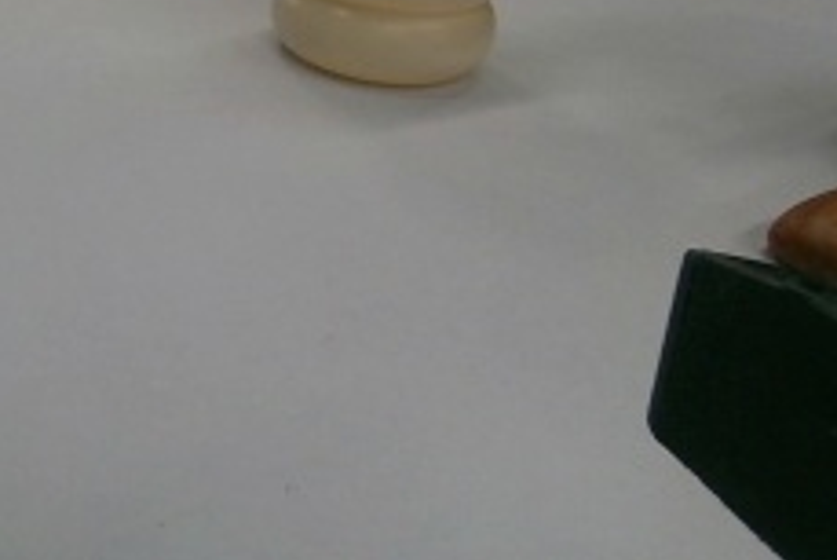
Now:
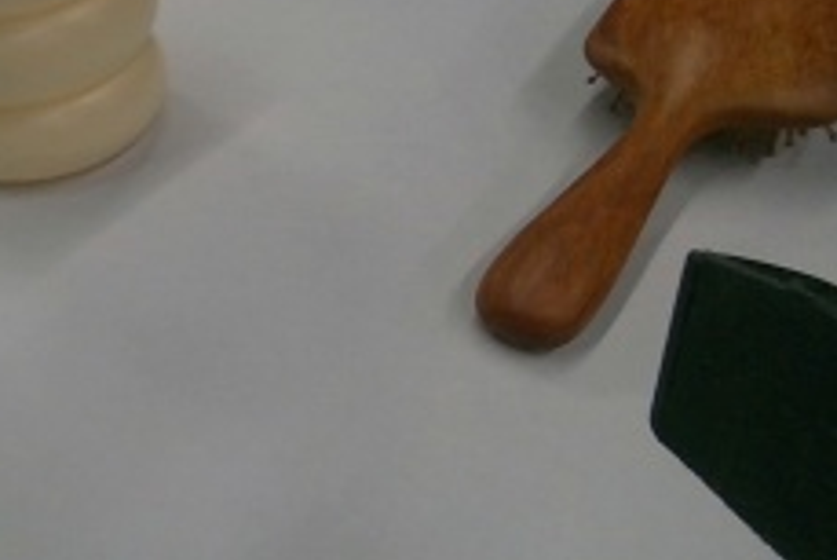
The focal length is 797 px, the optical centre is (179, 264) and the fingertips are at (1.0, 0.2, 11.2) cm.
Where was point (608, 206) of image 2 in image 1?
out of view
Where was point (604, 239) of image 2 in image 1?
out of view
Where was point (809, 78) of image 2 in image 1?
out of view
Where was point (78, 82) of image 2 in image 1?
[431, 5]
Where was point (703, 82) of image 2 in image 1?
out of view
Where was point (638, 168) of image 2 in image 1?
out of view
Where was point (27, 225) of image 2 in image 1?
[349, 108]
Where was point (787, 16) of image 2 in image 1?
out of view
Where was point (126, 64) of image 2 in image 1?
[466, 10]
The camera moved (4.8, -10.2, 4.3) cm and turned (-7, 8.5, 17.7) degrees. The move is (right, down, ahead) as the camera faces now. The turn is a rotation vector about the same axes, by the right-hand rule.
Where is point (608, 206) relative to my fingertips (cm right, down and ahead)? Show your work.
Same point in image 1: out of view, so can't triangulate
Depth ≈ 22.8 cm
Right of the camera = (x − centre x) × depth / focal length = (608 − 179) × 22.8 / 797 = 12.3 cm
Down from the camera = (y − centre y) × depth / focal length = (206 − 264) × 22.8 / 797 = -1.7 cm
Offset = (right, down, depth) − fingertips = (12.3, -1.7, 22.8) − (1.0, 0.2, 11.2) = (11.3, -1.9, 11.6) cm
Between the fingers? no
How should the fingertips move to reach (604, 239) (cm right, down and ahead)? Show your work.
Same point in image 1: out of view, so can't triangulate
Depth ≈ 22.2 cm
Right of the camera ≈ 12.0 cm
Down from the camera ≈ -0.7 cm
Offset = (right, down, depth) − fingertips = (12.0, -0.7, 22.2) − (1.0, 0.2, 11.2) = (11.0, -0.9, 11.0) cm
Between the fingers? no
